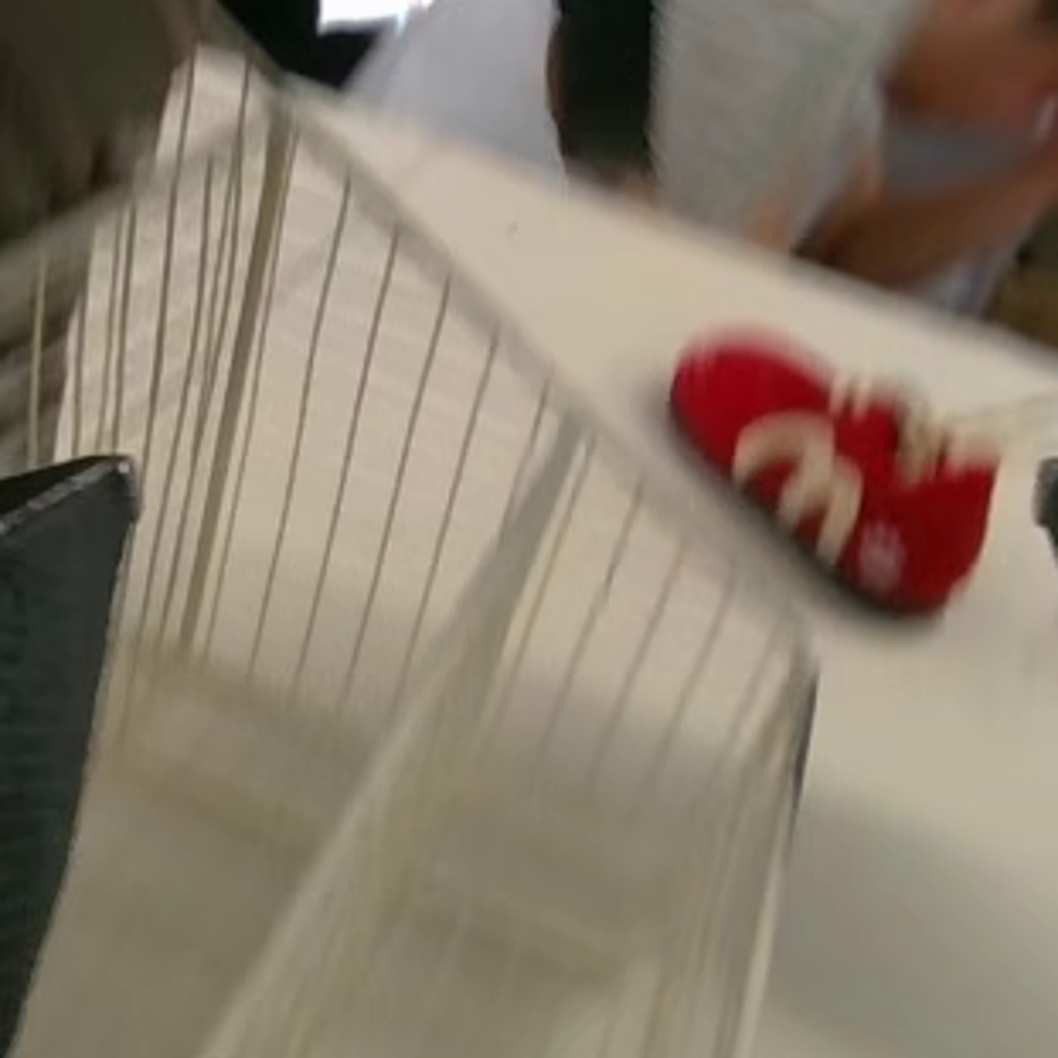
[INFO] the red shoe near <852, 467> len: 144 millimeters.
[INFO] sensor-to-red shoe near <852, 467> distance: 491 millimeters.
[INFO] width (the red shoe near <852, 467>): 64 millimeters.
[INFO] the basket near <413, 920> depth value: 334 millimeters.
